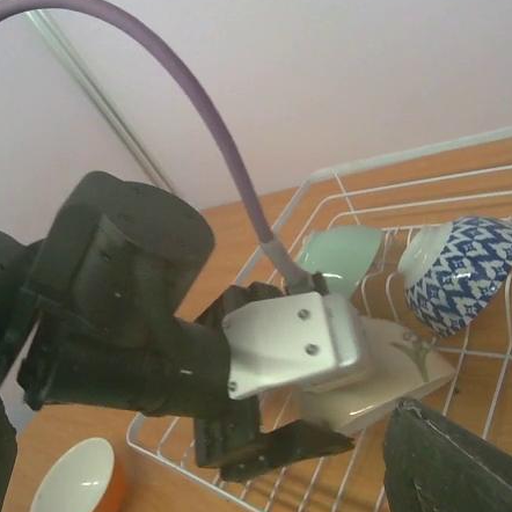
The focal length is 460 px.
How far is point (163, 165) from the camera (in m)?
1.031
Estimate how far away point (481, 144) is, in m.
0.619
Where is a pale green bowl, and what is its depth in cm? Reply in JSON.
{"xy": [342, 253], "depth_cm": 44.6}
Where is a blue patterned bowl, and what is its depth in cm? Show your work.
Pixel: (455, 264)
Endpoints: (416, 313), (492, 219)
Span in the image = sqrt((492 - 416)^2 + (313 - 219)^2) = 121 px
Physical span: about 9.6 cm
Depth = focal length * physical span / span in the image = 460 * 9.6 / 121 = 36.5 cm
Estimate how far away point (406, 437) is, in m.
0.082
